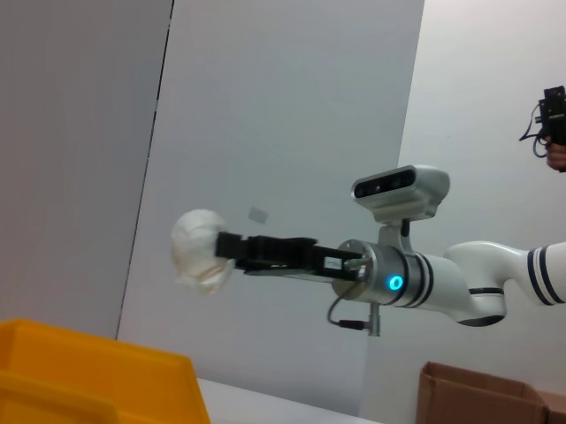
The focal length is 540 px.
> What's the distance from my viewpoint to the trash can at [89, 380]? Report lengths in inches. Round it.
It's 20in away.
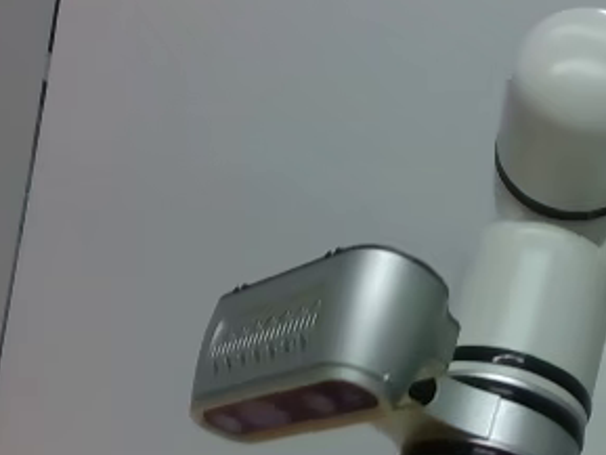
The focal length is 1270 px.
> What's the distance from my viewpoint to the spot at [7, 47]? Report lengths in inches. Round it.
It's 33in away.
